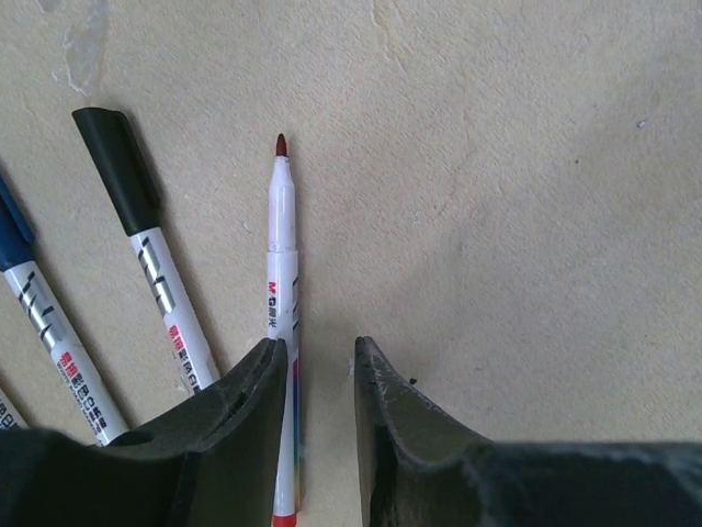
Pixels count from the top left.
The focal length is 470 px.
Checking: how far is the uncapped white red-tipped pen located at (281, 254) from my camera right now? Answer in metres. Answer in a sentence.
=> The range from the camera to the uncapped white red-tipped pen located at (281, 254) is 0.149 metres.
Need depth of the spot at pixel (268, 161) from the camera. Answer in metres. Answer in a sentence.
=> The spot at pixel (268, 161) appears at a camera distance of 0.152 metres.
Is the spot at pixel (199, 98) less than 0.078 metres from the camera? True or false?
=> false
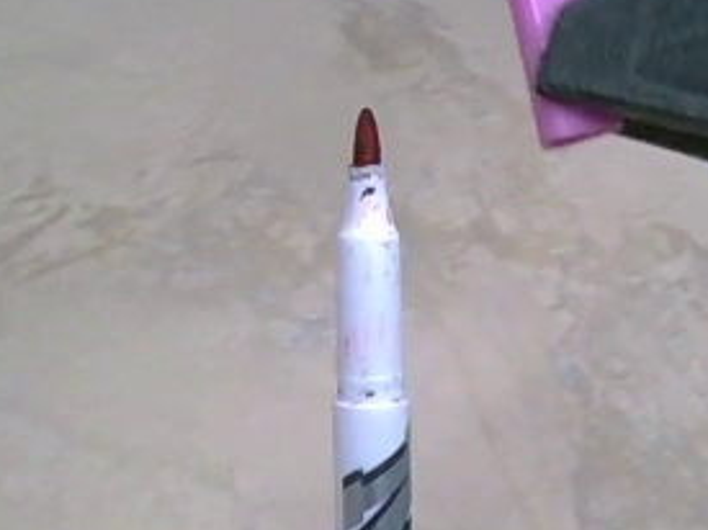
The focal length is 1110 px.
Checking: how far is the white pen located at (369, 369) from my camera right now? Answer in metres. Answer in a sentence.
=> The range from the camera to the white pen located at (369, 369) is 0.138 metres.
Need depth of the spot at pixel (665, 261) from the camera. Answer in metres. Answer in a sentence.
=> The spot at pixel (665, 261) appears at a camera distance of 0.595 metres.
Is the spot at pixel (547, 369) less than 0.24 metres from the camera? True or false?
=> false
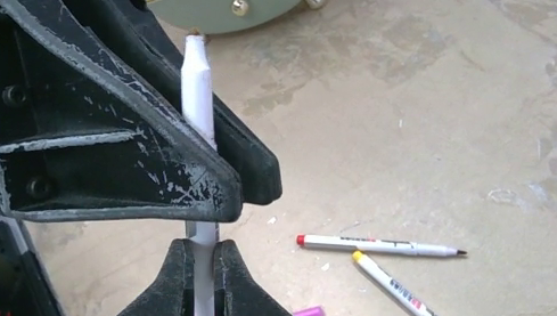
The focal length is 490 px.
Checking: how far is the spot at pixel (252, 194) from my camera right now? Answer in metres. Answer in a sentence.
=> The range from the camera to the spot at pixel (252, 194) is 0.137 metres.
Need depth of the spot at pixel (439, 240) from the camera. Answer in metres. Answer in a sentence.
=> The spot at pixel (439, 240) appears at a camera distance of 0.411 metres.
Is the white pen located at (198, 87) less than 0.07 metres from the camera? True or false?
=> false
